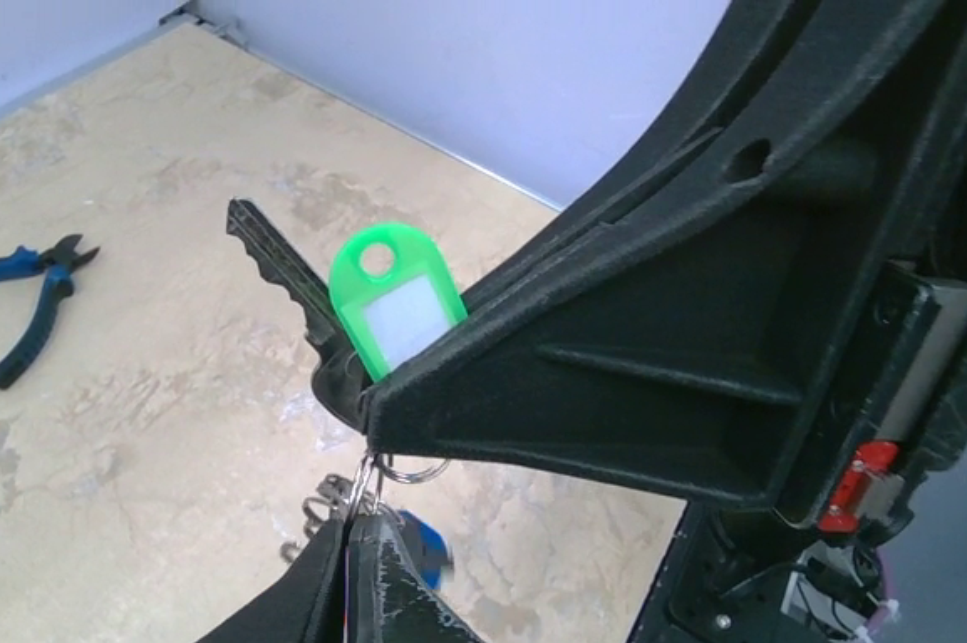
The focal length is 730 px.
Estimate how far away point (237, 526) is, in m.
0.486
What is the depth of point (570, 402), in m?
0.142
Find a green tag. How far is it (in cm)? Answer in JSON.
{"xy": [398, 305], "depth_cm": 13.6}
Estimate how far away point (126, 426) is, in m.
0.516
